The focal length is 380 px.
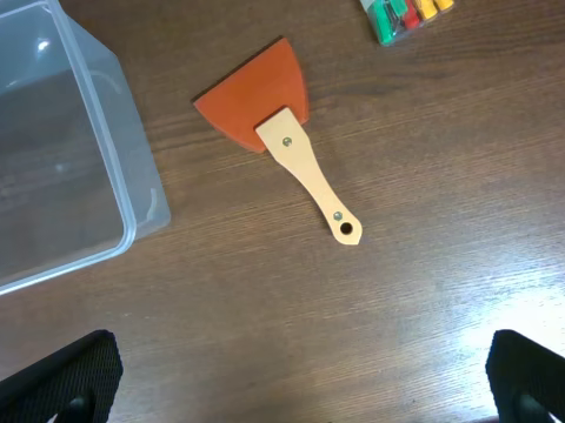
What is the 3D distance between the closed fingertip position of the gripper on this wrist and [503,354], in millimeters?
48

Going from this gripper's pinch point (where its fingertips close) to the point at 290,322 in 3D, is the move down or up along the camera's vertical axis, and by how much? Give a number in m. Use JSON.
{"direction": "down", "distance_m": 0.067}

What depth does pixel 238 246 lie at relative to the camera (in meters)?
0.35

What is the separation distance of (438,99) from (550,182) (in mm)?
121

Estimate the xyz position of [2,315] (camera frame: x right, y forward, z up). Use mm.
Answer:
(-269, 376, -100)

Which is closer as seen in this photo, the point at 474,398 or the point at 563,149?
the point at 563,149

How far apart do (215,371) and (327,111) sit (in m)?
0.26

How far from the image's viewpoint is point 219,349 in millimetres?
358

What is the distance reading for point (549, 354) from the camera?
0.07m

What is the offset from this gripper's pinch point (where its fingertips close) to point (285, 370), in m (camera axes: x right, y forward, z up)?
(-0.001, 0.259, -0.113)

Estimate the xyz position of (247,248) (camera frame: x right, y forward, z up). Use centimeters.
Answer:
(-3.1, 34.9, -3.4)

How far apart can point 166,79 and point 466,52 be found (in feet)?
0.86

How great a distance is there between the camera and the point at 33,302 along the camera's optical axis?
37.2cm

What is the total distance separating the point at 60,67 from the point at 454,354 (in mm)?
442

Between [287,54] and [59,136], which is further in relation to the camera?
[59,136]

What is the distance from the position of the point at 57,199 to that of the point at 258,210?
18.9 centimetres

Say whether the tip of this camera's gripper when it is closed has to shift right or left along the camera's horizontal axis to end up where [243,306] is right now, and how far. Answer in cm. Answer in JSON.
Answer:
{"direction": "left", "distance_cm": 3.9}

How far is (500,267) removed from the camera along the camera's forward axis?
0.33m

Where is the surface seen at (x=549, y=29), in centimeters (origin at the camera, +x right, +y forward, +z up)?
(22.7, 31.2, 15.5)

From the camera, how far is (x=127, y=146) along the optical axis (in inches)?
11.94

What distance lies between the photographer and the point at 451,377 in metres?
0.34

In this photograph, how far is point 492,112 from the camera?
320mm

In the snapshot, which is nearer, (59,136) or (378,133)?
(378,133)

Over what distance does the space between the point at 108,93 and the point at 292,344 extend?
0.26m

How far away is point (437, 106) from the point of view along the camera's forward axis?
0.33m
